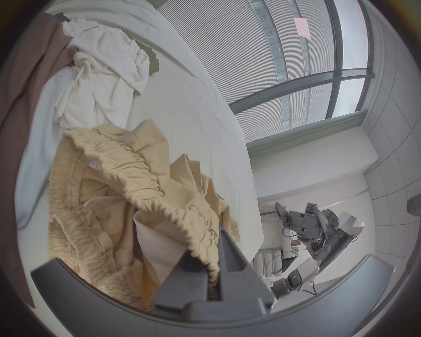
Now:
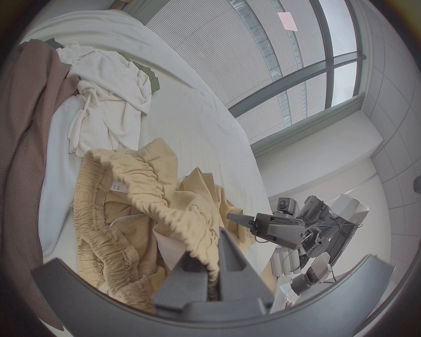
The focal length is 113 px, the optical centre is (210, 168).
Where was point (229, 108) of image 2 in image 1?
[229, 104]
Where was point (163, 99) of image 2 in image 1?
[161, 82]
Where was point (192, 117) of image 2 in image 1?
[189, 104]
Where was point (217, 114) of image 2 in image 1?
[216, 107]
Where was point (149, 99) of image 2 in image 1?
[145, 79]
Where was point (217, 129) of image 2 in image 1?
[214, 121]
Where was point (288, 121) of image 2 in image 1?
[287, 126]
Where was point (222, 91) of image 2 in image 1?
[224, 86]
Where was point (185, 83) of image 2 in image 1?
[188, 70]
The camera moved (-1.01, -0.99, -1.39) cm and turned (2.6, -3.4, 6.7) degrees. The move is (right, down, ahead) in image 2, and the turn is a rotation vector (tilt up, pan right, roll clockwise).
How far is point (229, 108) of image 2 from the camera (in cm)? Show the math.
Same point in image 1: (229, 104)
Lens distortion: too large to triangulate
Estimated depth ≈ 140.0 cm
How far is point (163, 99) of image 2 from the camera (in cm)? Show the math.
Same point in image 1: (161, 82)
Lens distortion: too large to triangulate
Estimated depth ≈ 29.1 cm
